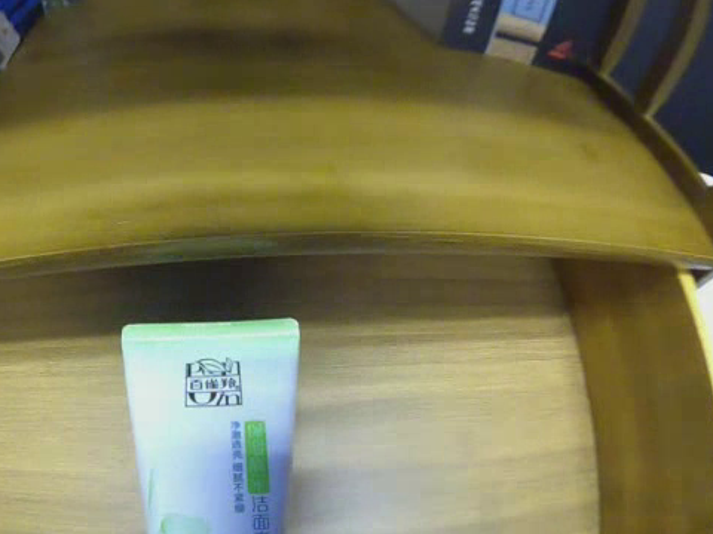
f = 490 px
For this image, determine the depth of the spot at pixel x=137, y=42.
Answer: roughly 237 mm
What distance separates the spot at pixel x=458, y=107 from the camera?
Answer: roughly 226 mm
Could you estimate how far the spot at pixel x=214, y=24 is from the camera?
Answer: roughly 257 mm
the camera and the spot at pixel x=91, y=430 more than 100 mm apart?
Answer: yep
